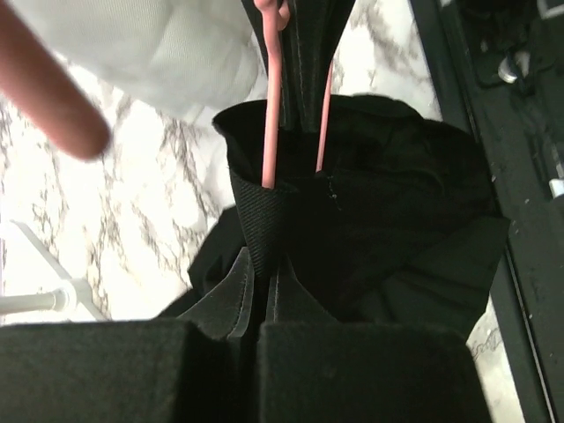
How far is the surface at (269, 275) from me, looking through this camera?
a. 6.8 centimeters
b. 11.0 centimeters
b.
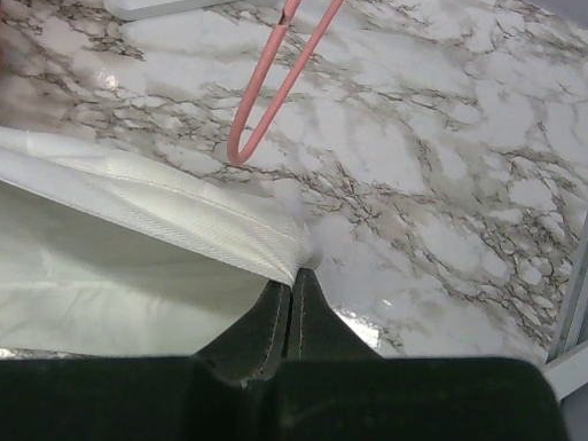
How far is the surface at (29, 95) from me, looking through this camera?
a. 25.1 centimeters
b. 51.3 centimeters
b.
